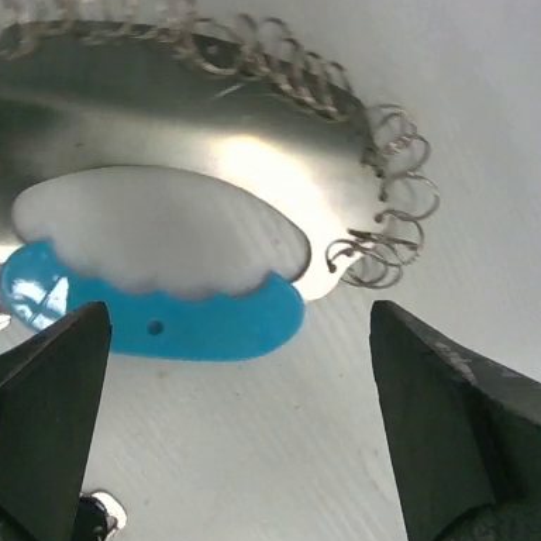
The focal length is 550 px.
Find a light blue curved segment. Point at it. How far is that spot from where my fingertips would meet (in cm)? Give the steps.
Where the fingertips would meet: pixel (236, 313), depth ≈ 14.9 cm
Light blue curved segment: pixel (154, 324), depth ≈ 21.3 cm
Ahead = object depth - fingertip depth = 21.3 - 14.9 = 6.4 cm
Right of the fingertips ≈ -3.3 cm
Down from the fingertips ≈ 1.3 cm
Total distance = √(ahead² + right² + down²) = √(6.4² + (-3.3)² + 1.3²) = 7.3 cm
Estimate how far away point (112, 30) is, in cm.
19.6
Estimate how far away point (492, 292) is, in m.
0.243
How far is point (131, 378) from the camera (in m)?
0.216
